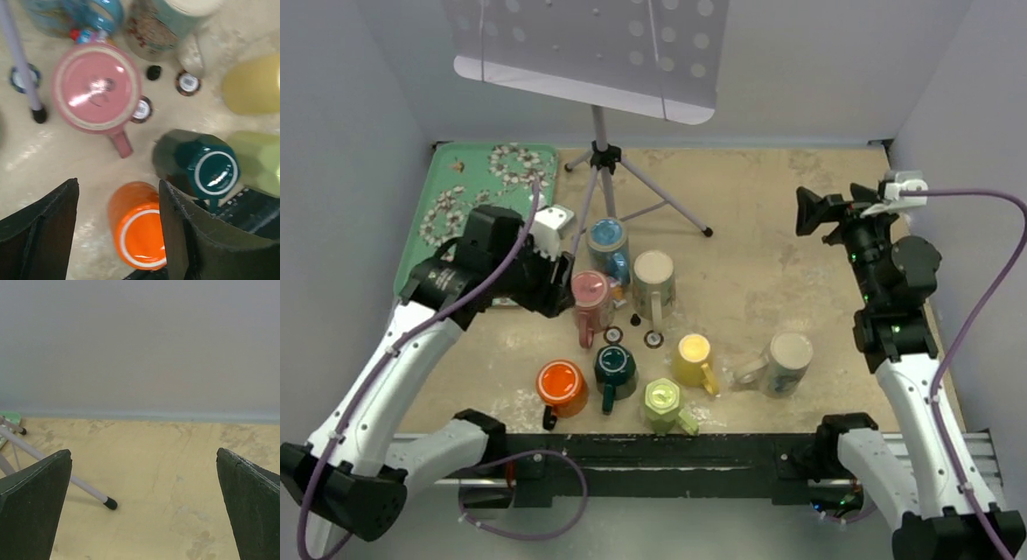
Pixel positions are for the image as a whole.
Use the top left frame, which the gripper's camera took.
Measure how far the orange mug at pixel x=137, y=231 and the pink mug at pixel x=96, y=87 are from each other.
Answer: Around 16.5 cm.
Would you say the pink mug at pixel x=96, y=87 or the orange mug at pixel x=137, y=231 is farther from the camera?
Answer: The orange mug, I'd say.
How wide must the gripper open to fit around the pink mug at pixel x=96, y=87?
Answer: I'd estimate 8.0 cm.
